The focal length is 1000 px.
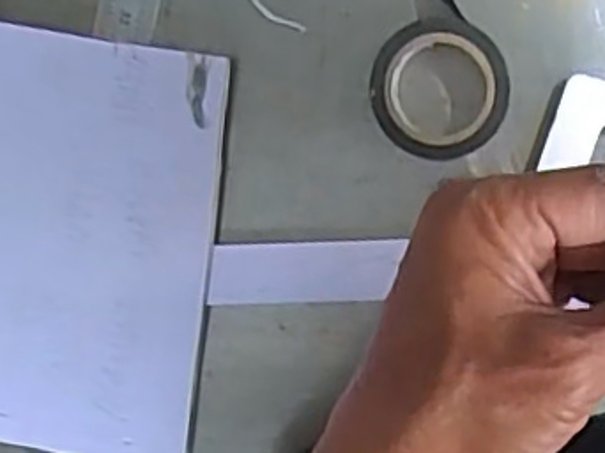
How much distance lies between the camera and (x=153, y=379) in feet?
1.59

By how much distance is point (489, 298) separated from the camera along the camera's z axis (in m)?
0.26

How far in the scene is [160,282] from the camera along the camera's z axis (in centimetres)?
48.2

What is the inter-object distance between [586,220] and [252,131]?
0.23 m

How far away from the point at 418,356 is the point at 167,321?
0.24 m

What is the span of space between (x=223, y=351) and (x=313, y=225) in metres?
0.08

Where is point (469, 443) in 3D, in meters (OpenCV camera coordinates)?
(0.043, 0.055, 0.249)

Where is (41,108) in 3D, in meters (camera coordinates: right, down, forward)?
(-0.119, -0.054, 0.480)

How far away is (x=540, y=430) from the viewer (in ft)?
0.82

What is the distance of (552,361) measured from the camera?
0.25 metres

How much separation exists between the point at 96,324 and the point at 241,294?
7.1 centimetres

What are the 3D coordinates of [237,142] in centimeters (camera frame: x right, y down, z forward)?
(-2.9, -3.9, 47.3)

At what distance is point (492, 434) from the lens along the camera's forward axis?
0.25 metres

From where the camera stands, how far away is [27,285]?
0.50 meters

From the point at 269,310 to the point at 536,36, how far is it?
0.18m

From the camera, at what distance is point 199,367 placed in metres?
0.49

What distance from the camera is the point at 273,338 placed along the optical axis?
0.48m
